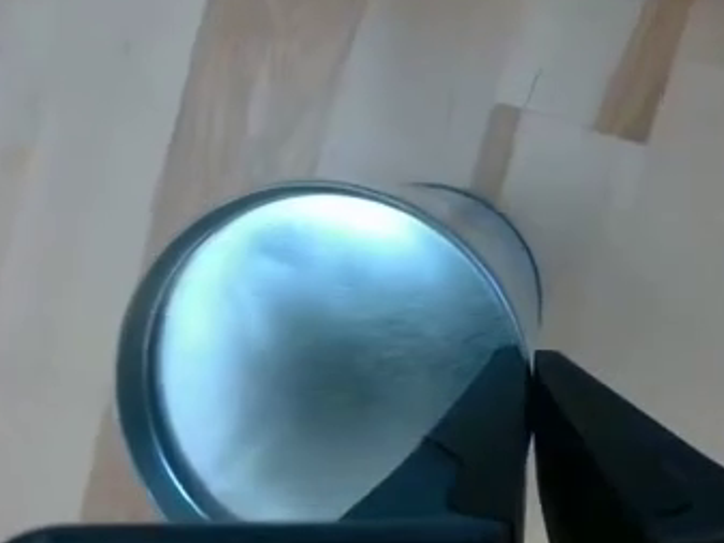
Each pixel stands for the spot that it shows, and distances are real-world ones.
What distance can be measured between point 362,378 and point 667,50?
0.132 m

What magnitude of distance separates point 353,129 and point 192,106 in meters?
0.049

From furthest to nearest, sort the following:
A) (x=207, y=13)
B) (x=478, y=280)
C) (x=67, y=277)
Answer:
(x=67, y=277), (x=207, y=13), (x=478, y=280)

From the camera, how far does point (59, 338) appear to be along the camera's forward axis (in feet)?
0.769

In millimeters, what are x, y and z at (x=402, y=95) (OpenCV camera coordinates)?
(12, -50, 198)

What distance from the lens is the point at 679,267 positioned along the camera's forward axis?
0.184m

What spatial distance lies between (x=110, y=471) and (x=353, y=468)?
0.151 metres

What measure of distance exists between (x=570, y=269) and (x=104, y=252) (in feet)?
0.465

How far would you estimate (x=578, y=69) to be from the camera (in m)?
0.185

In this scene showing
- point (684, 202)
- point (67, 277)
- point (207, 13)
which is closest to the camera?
point (684, 202)

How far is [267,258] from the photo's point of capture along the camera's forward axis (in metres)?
0.110

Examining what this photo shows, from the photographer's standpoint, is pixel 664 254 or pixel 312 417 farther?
pixel 664 254

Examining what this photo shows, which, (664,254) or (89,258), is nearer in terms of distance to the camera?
(664,254)

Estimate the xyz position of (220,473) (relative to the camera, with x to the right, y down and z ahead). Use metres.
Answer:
(-0.022, 0.032, 0.115)

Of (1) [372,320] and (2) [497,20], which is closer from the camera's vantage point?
(1) [372,320]

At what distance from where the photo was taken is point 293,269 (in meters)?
0.109

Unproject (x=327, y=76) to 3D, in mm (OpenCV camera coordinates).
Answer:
(-9, -56, 203)

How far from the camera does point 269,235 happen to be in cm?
10.9

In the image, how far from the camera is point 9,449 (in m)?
0.244

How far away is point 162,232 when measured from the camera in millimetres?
221

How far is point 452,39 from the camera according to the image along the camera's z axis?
0.193 meters

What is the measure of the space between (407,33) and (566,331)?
0.096m
